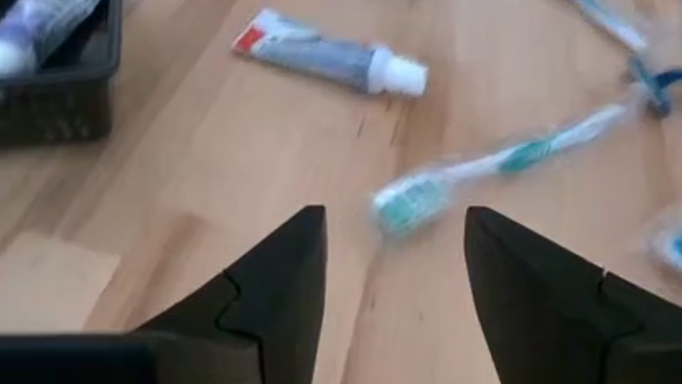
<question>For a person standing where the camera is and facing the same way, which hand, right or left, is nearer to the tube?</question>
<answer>left</answer>
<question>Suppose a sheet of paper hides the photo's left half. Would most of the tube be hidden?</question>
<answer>yes</answer>
